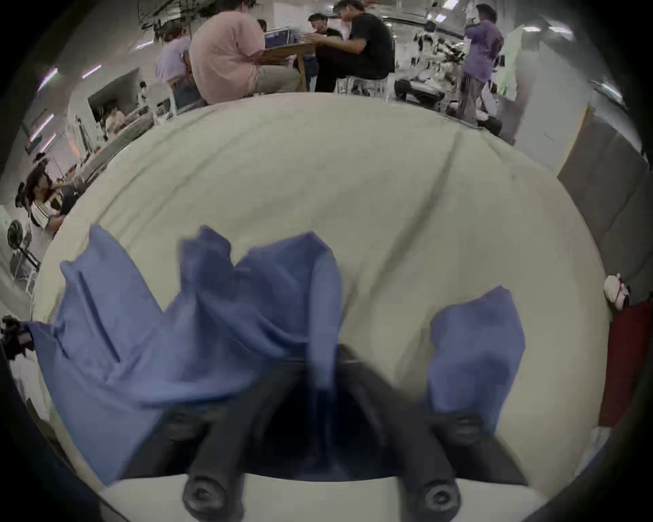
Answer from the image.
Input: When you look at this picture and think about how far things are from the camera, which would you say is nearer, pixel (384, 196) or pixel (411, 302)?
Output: pixel (411, 302)
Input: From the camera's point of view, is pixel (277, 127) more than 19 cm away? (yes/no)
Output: yes
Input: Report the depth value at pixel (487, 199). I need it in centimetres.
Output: 18.0 cm
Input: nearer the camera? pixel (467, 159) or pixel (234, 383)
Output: pixel (234, 383)
